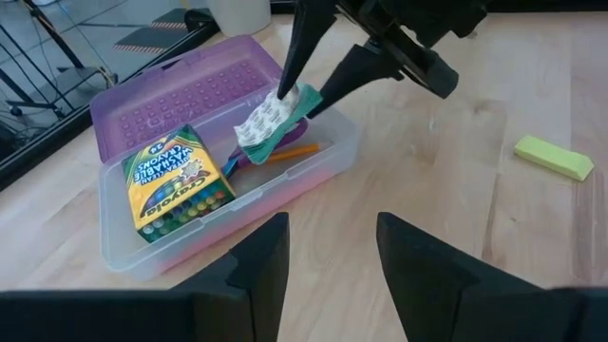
Estimate the distance from the camera to the spot at (x=473, y=176). (in mm) Answer: 244
Depth to the spot at (x=405, y=318), please. (in mm) Answer: 84
Compare the spot at (x=260, y=167) with the spot at (x=37, y=57): which one is closer to the camera? Answer: spot at (x=260, y=167)
What distance separates the spot at (x=168, y=146) from the spot at (x=149, y=13), in mm? Answer: 4644
Give the depth of the spot at (x=438, y=18) relative to the camera. (in mm) Answer: 167
